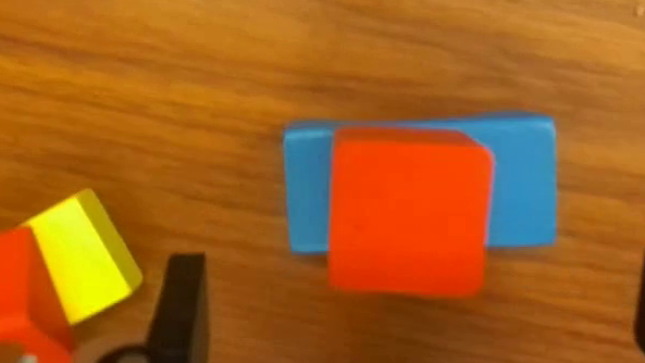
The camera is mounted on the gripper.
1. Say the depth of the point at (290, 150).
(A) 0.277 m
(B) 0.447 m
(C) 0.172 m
(C) 0.172 m
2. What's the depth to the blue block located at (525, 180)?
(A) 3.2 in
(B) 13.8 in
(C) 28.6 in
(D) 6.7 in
(D) 6.7 in
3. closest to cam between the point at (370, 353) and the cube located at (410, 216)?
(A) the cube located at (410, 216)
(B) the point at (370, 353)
(A) the cube located at (410, 216)
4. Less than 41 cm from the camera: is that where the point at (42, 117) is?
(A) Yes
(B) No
(A) Yes
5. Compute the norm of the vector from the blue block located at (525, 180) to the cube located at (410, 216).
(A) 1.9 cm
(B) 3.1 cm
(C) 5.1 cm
(B) 3.1 cm
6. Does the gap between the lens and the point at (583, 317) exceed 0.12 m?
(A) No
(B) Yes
(B) Yes
